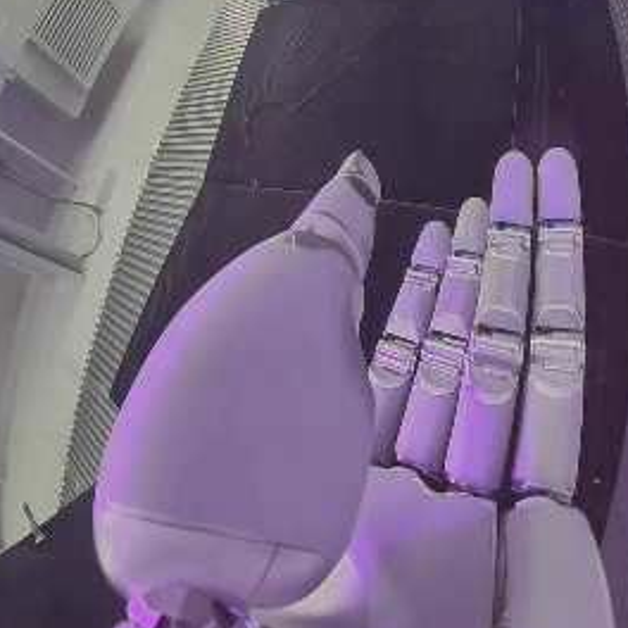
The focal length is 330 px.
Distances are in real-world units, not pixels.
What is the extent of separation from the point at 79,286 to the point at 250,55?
48.13 inches

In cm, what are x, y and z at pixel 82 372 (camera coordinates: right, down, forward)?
(-105.5, 23.3, 127.9)

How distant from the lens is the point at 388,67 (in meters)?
0.803

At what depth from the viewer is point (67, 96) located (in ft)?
4.839

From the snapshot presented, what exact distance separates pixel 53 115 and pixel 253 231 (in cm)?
173.7

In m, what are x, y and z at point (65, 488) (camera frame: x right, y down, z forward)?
(-1.140, 0.668, 1.192)

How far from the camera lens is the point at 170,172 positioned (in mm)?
1280

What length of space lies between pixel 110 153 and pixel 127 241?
60.1cm

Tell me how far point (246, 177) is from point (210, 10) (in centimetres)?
121.6

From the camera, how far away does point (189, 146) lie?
125.6 centimetres

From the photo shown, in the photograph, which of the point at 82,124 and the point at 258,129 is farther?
the point at 82,124

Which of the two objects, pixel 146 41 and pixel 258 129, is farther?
pixel 146 41

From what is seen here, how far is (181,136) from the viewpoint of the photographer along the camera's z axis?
51.26 inches

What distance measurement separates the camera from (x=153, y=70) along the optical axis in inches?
62.53

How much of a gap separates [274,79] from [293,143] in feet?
0.942

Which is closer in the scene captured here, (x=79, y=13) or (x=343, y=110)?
(x=343, y=110)

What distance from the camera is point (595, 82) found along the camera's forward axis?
1.670 feet

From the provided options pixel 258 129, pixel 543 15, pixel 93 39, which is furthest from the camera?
pixel 93 39

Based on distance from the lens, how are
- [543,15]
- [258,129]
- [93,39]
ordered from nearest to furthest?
[543,15] → [258,129] → [93,39]

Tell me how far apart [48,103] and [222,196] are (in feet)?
4.949

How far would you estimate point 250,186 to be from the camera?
3.251 feet

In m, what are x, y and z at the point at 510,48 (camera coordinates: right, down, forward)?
(0.500, -0.532, 0.626)

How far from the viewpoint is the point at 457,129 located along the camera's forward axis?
0.678 metres
